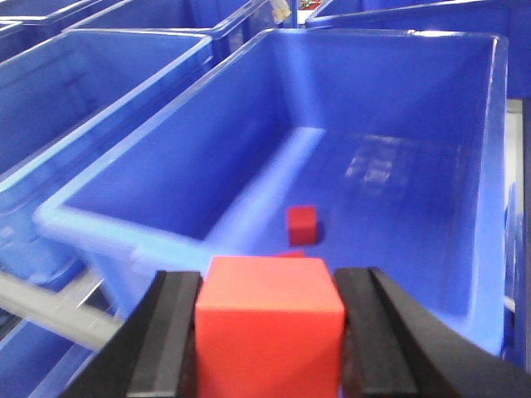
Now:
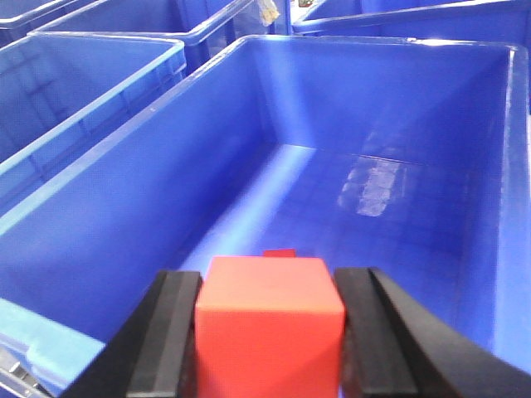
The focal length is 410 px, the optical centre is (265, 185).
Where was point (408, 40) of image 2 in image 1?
[408, 32]
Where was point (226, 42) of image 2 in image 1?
[244, 37]
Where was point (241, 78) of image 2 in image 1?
[261, 67]
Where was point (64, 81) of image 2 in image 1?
[97, 73]
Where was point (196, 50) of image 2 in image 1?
[218, 44]
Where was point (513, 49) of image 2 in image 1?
[496, 38]
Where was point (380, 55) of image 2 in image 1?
[383, 46]
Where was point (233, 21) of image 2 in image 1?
[249, 19]
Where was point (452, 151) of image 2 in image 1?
[446, 129]
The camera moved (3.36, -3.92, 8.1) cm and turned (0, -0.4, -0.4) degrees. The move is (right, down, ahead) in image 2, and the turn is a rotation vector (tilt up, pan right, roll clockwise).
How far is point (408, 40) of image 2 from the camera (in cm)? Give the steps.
In image 1: (408, 32)
Lens distortion: small
With the camera's turn undone = (408, 32) rotated by (0, 0.4, 0.4) degrees = (412, 33)
Parallax in y = 33 - 40 = -7 px, too small to triangulate
Estimated depth ~ 51.2 cm
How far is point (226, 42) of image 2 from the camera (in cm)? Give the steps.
In image 1: (244, 37)
Lens distortion: small
With the camera's turn undone = (244, 37) rotated by (0, 0.4, 0.4) degrees = (248, 37)
Parallax in x = 248 - 226 = 22 px
Pixels from centre = 248 - 265 = -17 px
Depth = (focal length * move right - pixels from centre * move ahead) / parallax = (410 * 3.36 - (-17) * 8.1) / 22 = (1377.6 - (-137.7)) / 22 = 1515.3 / 22 = 68.9 cm
